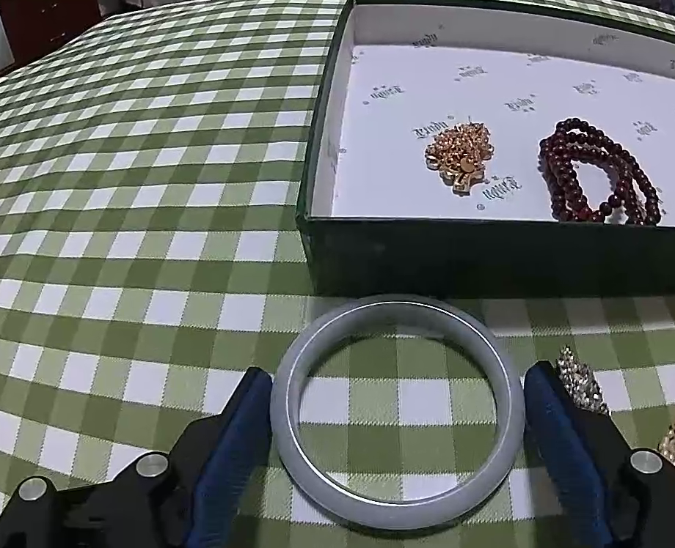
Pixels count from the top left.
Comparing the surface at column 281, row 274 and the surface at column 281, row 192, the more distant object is the surface at column 281, row 192.
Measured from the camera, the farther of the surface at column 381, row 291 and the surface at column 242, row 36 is the surface at column 242, row 36.
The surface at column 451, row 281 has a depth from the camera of 14 cm.
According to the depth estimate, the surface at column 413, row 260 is 13 cm from the camera.
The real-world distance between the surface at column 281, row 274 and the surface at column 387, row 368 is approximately 5 cm.
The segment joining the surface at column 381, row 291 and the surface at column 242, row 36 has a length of 26 cm.
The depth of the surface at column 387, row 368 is 13 cm.
